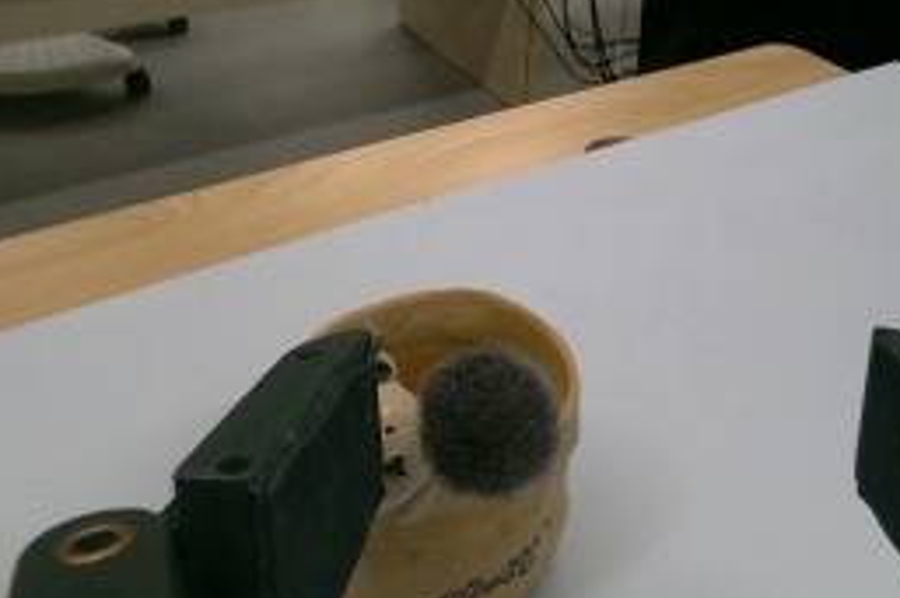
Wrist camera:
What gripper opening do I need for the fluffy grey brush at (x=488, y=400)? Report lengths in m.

0.021 m

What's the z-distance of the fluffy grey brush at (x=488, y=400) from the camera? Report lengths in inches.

4.6 in

